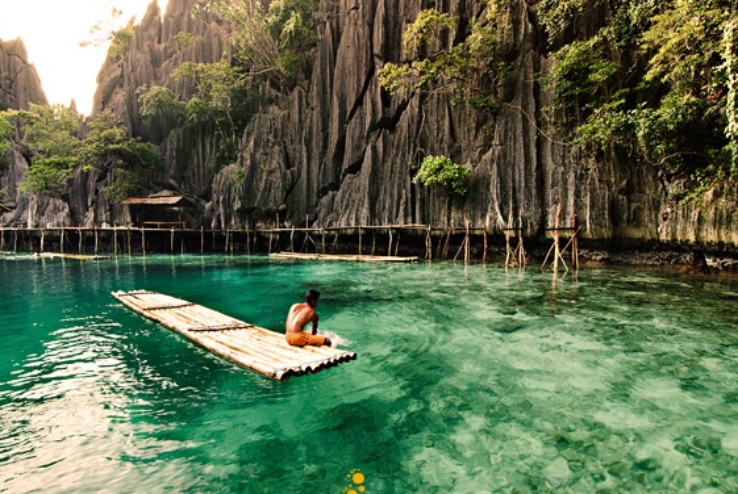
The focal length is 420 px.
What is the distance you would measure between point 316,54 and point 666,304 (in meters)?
28.7

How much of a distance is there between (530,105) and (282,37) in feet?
64.3

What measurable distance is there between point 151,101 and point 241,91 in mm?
8449

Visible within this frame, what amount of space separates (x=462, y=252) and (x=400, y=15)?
51.5 feet

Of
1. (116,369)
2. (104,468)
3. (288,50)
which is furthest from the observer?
(288,50)

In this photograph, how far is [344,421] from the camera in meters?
4.72

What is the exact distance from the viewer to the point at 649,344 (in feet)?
23.9

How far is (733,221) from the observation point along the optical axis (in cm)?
1353

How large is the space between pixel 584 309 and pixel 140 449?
9541mm

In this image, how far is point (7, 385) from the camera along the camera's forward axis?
19.0 feet

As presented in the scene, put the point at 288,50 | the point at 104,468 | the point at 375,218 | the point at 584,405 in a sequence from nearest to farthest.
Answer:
1. the point at 104,468
2. the point at 584,405
3. the point at 375,218
4. the point at 288,50

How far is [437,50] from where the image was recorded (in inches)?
983

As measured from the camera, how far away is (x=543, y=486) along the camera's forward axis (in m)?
3.52

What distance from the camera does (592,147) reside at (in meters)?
18.8

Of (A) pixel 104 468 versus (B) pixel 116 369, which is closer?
(A) pixel 104 468

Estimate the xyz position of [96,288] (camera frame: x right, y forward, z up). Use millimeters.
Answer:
(-10288, 15599, -1568)

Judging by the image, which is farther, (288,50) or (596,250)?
(288,50)

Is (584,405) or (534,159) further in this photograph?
(534,159)

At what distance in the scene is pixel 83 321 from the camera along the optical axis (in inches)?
396

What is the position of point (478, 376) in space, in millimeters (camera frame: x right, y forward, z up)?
(1553, 6081, -1854)

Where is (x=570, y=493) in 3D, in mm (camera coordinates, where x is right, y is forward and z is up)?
(1610, 3419, -1980)

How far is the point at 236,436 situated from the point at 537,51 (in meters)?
23.0

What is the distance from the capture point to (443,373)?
20.4 ft
